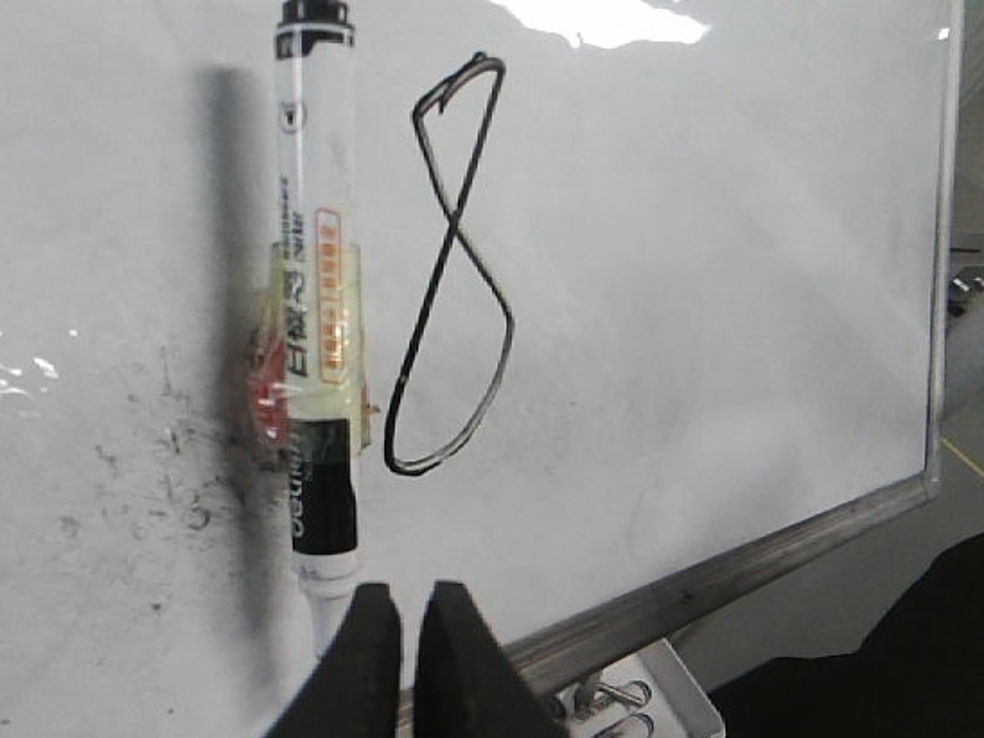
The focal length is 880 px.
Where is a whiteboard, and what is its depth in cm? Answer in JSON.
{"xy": [704, 210], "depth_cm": 33.2}
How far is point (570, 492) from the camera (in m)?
0.28
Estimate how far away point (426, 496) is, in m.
0.24
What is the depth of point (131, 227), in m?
0.17
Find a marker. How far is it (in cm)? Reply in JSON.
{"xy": [313, 35], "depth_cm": 16.5}
